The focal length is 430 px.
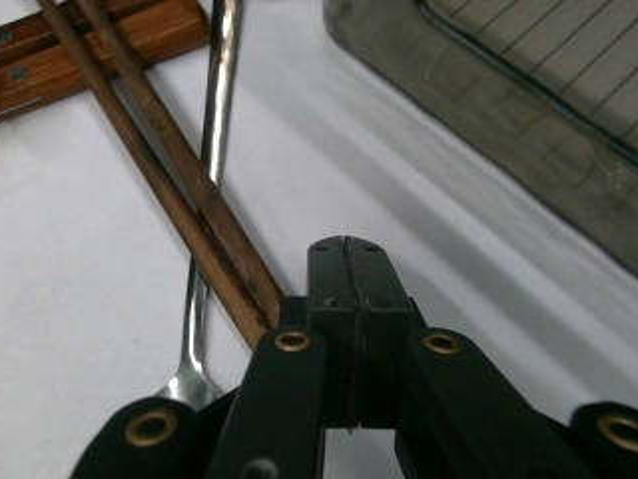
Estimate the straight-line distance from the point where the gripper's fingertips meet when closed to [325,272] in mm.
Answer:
27

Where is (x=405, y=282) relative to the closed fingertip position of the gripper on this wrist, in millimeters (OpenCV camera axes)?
(19, 2, 0)

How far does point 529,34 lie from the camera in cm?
13.5

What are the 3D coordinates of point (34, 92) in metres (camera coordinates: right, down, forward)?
(-0.090, -0.046, 0.131)

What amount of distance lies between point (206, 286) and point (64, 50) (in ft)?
0.296

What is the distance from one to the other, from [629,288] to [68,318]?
0.144 meters

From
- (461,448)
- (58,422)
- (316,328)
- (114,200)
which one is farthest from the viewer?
(114,200)

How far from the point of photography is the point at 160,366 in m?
0.107

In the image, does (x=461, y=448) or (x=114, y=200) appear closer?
(x=461, y=448)

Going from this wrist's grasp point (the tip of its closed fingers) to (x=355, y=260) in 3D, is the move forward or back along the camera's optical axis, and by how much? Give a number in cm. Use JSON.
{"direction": "back", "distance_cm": 2.2}

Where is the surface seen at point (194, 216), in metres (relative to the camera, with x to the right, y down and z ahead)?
(-0.035, -0.006, 0.118)

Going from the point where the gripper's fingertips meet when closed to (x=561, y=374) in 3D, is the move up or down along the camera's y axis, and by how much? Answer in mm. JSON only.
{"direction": "down", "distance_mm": 23}

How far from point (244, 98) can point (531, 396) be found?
11.3 centimetres

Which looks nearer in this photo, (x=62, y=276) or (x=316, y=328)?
(x=316, y=328)

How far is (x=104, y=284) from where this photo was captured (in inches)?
4.54

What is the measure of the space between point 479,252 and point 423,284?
17mm

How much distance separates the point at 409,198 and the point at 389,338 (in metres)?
0.055

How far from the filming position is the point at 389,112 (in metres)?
0.130

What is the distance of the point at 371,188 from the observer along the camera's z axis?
12.2 centimetres

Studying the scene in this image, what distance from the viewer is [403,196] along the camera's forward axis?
0.397 ft

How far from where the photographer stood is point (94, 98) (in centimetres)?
13.7

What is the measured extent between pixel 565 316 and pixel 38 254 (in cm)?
14.2

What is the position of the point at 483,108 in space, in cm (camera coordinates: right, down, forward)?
(4.0, -3.2, 10.7)

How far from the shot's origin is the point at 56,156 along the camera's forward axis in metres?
0.131

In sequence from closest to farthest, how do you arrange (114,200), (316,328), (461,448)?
(461,448)
(316,328)
(114,200)

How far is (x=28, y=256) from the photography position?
11.9 centimetres

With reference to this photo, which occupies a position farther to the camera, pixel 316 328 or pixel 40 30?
pixel 40 30
